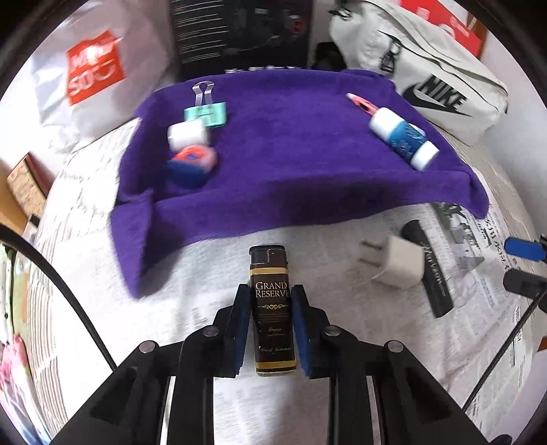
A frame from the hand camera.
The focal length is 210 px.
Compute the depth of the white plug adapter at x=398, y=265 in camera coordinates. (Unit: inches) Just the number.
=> 4.3
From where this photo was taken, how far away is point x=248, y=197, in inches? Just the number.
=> 4.6
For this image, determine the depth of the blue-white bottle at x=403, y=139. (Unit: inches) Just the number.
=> 6.4
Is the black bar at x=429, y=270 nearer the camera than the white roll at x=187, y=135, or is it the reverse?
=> black bar
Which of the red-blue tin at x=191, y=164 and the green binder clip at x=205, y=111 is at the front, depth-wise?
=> red-blue tin
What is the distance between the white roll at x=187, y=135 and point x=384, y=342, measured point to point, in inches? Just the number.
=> 8.7
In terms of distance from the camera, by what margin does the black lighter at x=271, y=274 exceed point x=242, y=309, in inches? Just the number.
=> 1.1
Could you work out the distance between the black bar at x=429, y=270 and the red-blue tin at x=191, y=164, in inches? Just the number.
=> 7.7
